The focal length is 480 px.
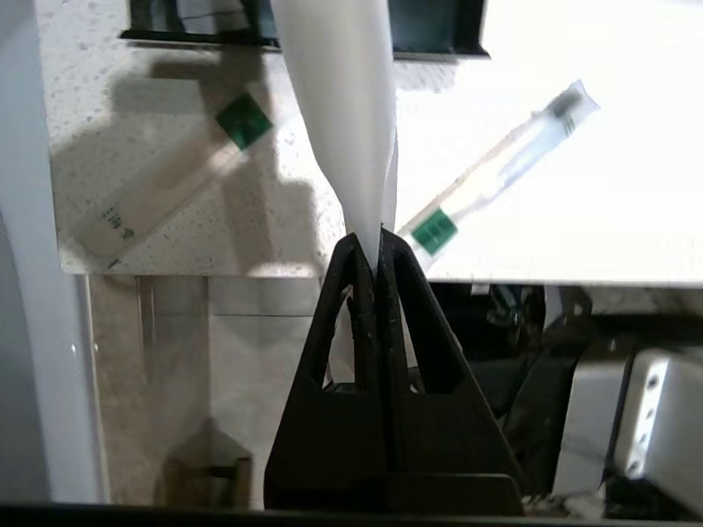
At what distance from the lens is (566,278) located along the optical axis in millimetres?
384

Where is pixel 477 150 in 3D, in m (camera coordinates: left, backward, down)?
(-0.091, -0.348, -0.081)

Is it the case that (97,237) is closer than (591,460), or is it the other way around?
(97,237)

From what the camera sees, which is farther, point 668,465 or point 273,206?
point 668,465

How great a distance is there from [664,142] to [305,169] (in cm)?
27.0

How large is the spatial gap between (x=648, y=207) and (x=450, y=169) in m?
0.164

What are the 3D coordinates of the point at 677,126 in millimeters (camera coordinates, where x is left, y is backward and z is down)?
(-243, -366, -102)

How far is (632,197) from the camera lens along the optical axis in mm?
376

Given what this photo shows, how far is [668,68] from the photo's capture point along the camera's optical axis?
13.94 inches

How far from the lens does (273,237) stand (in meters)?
0.343

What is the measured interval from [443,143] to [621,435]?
1.085ft

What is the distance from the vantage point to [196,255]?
0.340 metres

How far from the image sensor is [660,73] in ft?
1.162

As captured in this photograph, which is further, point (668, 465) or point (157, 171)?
point (668, 465)

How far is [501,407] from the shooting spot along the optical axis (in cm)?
43.7

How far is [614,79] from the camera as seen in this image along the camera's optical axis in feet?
1.149

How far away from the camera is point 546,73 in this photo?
0.342 metres

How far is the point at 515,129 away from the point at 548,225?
0.258 feet

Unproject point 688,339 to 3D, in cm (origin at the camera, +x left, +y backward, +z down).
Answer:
(-31.2, -45.1, 7.1)

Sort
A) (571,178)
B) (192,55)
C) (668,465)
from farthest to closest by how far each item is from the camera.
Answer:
(668,465), (571,178), (192,55)

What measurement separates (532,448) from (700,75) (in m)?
0.337

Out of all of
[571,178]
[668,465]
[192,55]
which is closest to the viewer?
[192,55]

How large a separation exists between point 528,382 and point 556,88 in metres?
0.245
